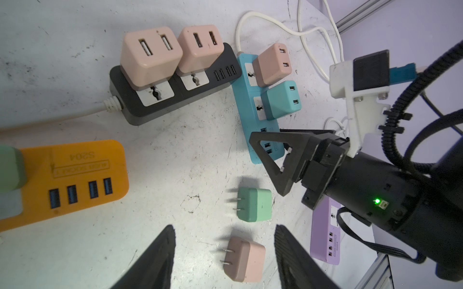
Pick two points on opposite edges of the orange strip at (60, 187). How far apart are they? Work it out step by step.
Real size ≈ 4.8 cm
Opposite edges: (49, 146), (68, 213)
Size in pixels = √((68 - 49)² + (213 - 146)²) = 70 px
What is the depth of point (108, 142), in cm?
13.9
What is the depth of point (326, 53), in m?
0.485
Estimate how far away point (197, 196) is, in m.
0.207
